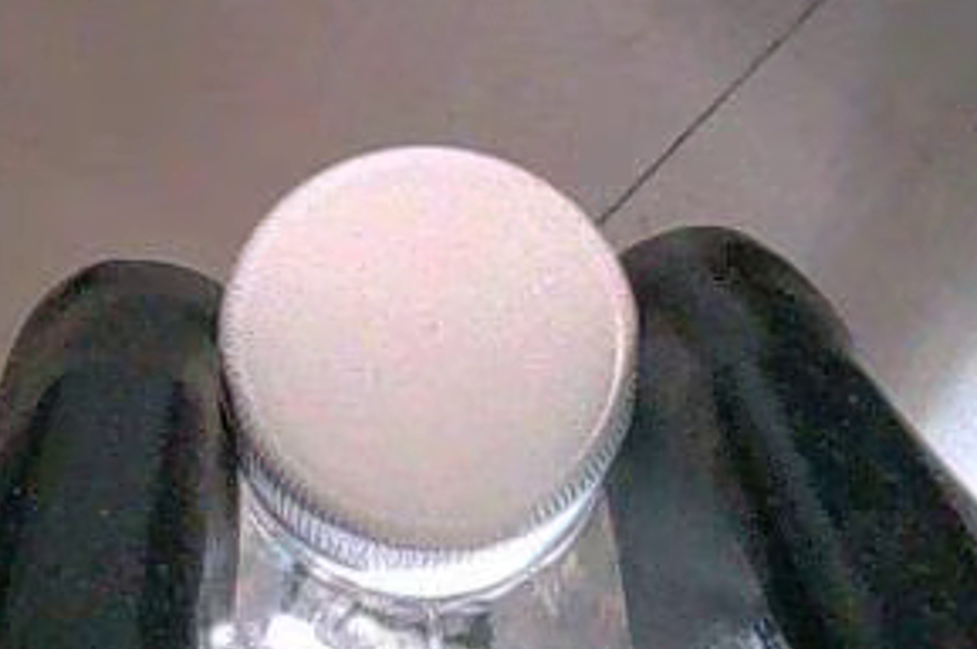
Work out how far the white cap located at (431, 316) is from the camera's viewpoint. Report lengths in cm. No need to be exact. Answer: 9 centimetres
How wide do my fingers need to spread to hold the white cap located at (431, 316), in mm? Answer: 25 millimetres
